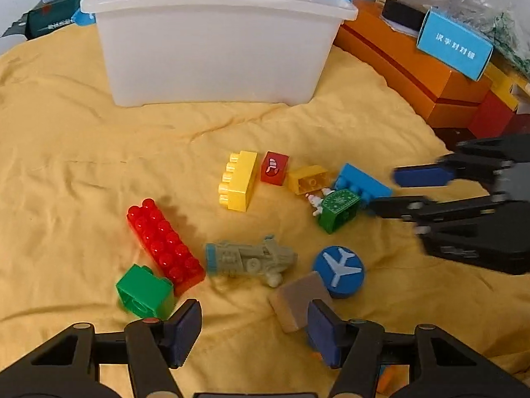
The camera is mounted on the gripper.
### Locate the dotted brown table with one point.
not in the image

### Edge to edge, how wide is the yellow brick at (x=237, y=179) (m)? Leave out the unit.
0.027

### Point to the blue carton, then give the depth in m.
(x=455, y=43), 0.294 m

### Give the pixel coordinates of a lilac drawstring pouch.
no lilac drawstring pouch in view

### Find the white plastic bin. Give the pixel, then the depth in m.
(x=211, y=40), 0.266 m

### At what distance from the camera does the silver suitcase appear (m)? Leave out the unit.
not visible

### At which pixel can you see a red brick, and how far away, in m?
(x=163, y=245), 0.211 m

